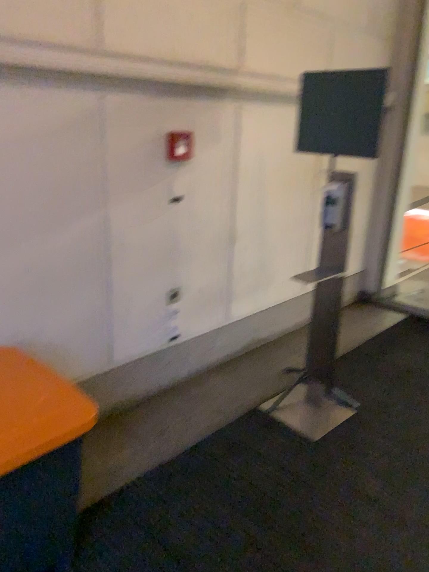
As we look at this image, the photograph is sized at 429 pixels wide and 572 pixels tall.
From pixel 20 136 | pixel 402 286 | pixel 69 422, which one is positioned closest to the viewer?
pixel 69 422

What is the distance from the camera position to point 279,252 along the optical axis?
3445 millimetres

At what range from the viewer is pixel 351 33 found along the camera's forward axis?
3396mm

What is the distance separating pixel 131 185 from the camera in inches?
92.3

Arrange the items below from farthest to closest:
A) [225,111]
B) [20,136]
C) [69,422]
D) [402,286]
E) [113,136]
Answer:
[402,286] → [225,111] → [113,136] → [20,136] → [69,422]

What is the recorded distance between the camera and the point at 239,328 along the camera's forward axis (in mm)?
3283

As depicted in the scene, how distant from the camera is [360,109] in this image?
2262 mm

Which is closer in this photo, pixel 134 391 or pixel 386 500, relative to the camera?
pixel 386 500

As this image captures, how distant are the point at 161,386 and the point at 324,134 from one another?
170 centimetres

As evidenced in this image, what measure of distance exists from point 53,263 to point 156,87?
971mm

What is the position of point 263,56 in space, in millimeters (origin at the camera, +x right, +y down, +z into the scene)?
(295, -1323, 2805)

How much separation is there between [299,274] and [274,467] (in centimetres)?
179

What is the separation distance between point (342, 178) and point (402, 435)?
4.64 feet

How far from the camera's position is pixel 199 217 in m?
2.74

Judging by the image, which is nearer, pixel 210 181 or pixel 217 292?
pixel 210 181

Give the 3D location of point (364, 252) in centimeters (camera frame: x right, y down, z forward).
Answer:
(137, -25, 433)

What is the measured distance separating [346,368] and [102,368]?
1677 mm

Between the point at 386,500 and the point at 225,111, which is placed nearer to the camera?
the point at 386,500

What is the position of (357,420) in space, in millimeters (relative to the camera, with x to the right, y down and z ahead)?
(814, 794, 2686)

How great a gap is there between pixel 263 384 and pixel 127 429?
36.1 inches

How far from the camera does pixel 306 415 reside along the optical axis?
2697 mm

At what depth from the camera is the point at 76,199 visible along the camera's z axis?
2.13 meters

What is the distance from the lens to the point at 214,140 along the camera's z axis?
8.82ft
